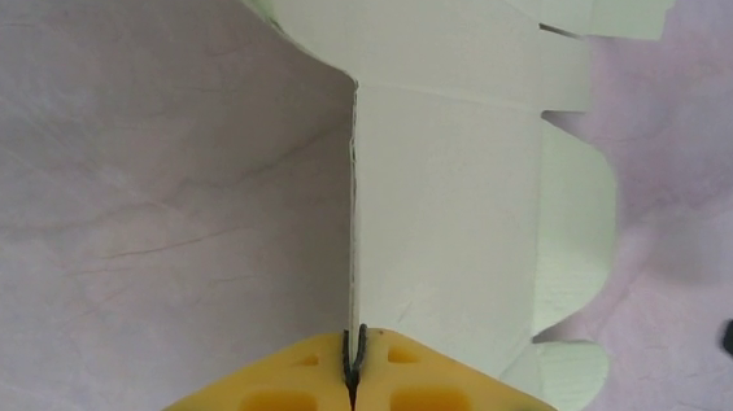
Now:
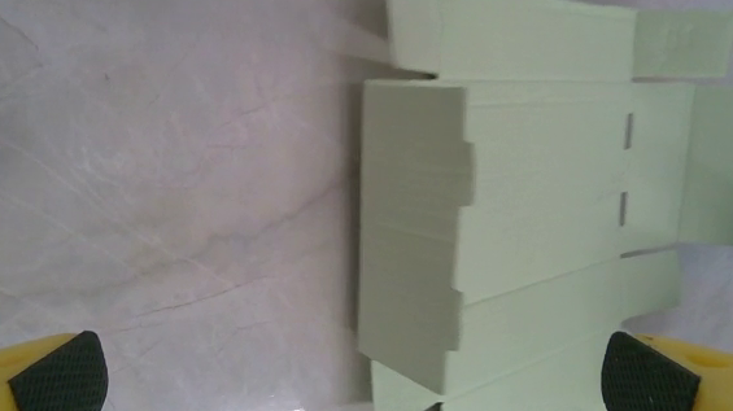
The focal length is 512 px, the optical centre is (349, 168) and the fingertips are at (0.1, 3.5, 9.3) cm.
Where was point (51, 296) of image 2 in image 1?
[10, 231]
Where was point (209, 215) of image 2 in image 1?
[180, 159]
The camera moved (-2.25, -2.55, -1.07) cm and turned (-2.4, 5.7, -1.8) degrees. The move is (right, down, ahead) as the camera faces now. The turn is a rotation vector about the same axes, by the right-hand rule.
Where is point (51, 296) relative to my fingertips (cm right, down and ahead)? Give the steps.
Match in image 1: (10, 231)
Lens distortion: small
Without the rotation = (10, 231) rotated by (2.4, -5.7, 1.8) degrees = (-69, 201)
Parallax in x = -69 - 51 = -120 px
Pixels from centre = -69 - 349 = -418 px
Depth = (focal length * move right - pixels from centre * move ahead) / parallax = (512 * (-2.25) - (-418) * (-1.07)) / (-120) = (-1152 - 447.26) / (-120) = -1599.26 / (-120) = 13.3 cm
Right of the camera: about -7.9 cm
Down from the camera: about 3.4 cm
Offset = (right, down, depth) - fingertips = (-7.9, 3.4, 13.3) - (0.1, 3.5, 9.3) = (-8.0, -0.1, 4.0) cm
Between the fingers? no
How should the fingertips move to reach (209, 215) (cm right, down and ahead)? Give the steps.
Match in image 1: (180, 159)
Lens distortion: small
Without the rotation = (180, 159) rotated by (2.4, -5.7, 1.8) degrees = (122, 130)
Parallax in x = 122 - 209 = -87 px
Pixels from centre = 122 - 349 = -227 px
Depth = (focal length * move right - pixels from centre * move ahead) / parallax = (512 * (-2.25) - (-227) * (-1.07)) / (-87) = (-1152 - 242.89) / (-87) = -1394.89 / (-87) = 16.0 cm
Right of the camera = (x - centre x) * depth / focal length = (209 - 349) * 16.0 / 512 = -4.4 cm
Down from the camera = (y - centre y) * depth / focal length = (215 - 168) * 16.0 / 512 = 1.5 cm
Offset = (right, down, depth) - fingertips = (-4.4, 1.5, 16.0) - (0.1, 3.5, 9.3) = (-4.5, -2.0, 6.7) cm
Between the fingers? no
